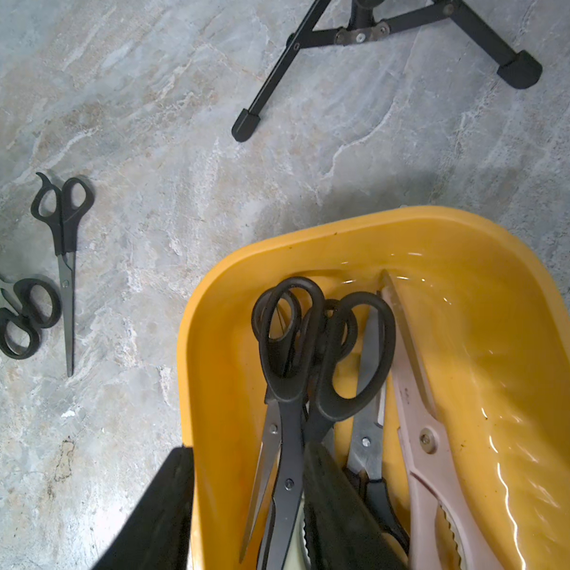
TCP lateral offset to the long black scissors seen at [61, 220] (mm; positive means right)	-154
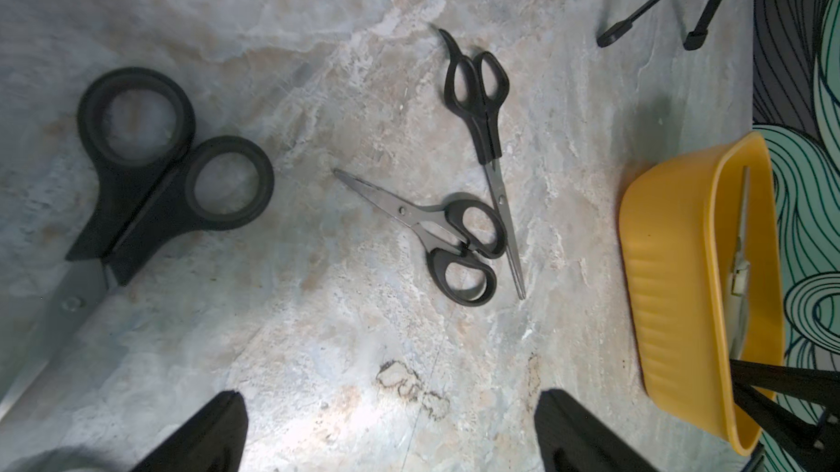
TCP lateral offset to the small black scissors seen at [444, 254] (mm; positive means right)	30
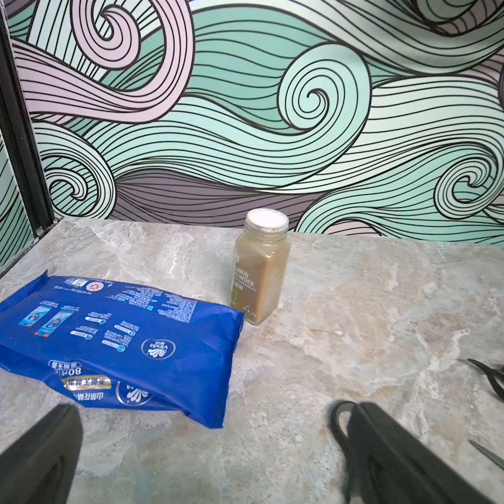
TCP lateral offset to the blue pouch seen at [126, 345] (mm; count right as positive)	-72
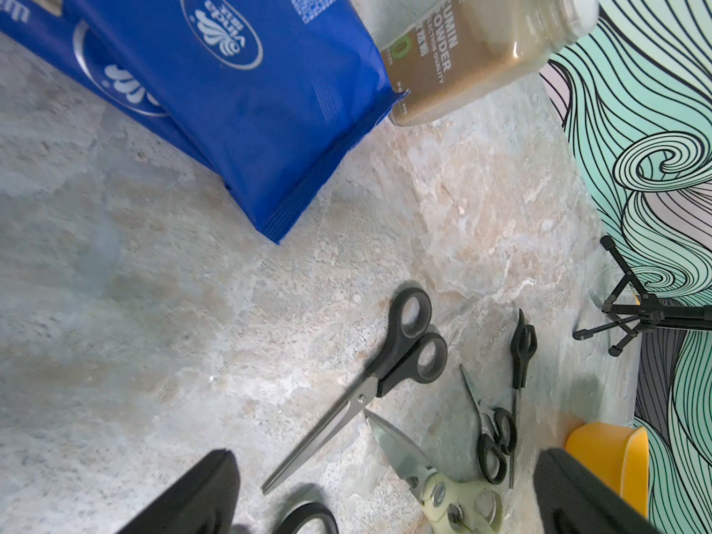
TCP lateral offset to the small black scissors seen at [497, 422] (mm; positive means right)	100
